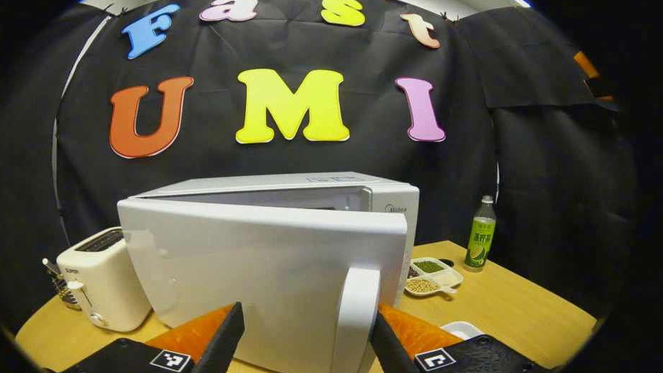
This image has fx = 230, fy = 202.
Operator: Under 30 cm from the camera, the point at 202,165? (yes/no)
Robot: no
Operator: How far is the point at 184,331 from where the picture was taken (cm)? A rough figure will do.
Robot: around 8 cm
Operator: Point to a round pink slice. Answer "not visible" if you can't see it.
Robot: not visible
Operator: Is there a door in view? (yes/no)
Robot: yes
